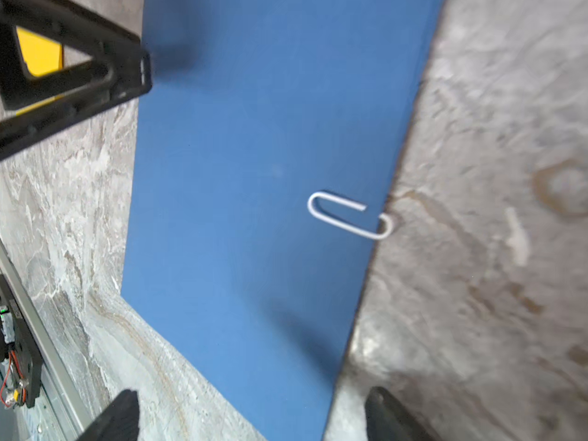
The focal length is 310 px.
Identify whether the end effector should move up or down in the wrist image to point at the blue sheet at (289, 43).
Up, in the image.

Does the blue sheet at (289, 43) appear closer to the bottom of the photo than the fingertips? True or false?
False.

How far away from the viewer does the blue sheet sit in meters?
The blue sheet sits about 0.114 metres away.

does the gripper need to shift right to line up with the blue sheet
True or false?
True.

